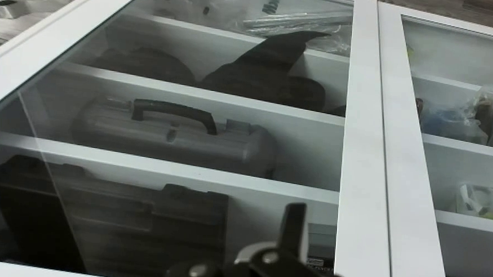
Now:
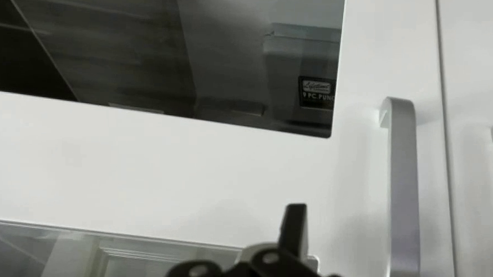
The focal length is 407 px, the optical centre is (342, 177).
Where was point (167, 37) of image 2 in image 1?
[220, 232]
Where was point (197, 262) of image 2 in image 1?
on the gripper
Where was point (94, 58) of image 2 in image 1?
[169, 245]
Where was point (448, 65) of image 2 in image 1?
[394, 264]
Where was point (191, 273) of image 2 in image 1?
on the gripper
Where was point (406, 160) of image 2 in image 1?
out of view
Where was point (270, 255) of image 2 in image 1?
on the gripper
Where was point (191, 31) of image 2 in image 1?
[233, 226]
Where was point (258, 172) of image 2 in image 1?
out of view
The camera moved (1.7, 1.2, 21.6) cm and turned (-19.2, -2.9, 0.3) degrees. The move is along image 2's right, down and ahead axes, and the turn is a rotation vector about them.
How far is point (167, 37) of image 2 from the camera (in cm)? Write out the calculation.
Match in image 1: (220, 232)
Lens distortion: small
With the camera's turn undone = (220, 232) rotated by (19.2, 2.9, -0.3) degrees = (241, 95)
Shift in x = 241 - 167 = 74 px
Pixels from centre = 241 - 342 = -101 px
Depth = (focal length * move right - pixels from centre * move ahead) / shift = (407 * 1.7 - (-101) * 21.6) / 74 = (691.9 - (-2181.6)) / 74 = 2873.5 / 74 = 38.8 cm
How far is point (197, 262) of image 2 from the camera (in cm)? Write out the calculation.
Match in image 1: it moves with the camera, so can't triangulate
Depth by eye: about 10.8 cm
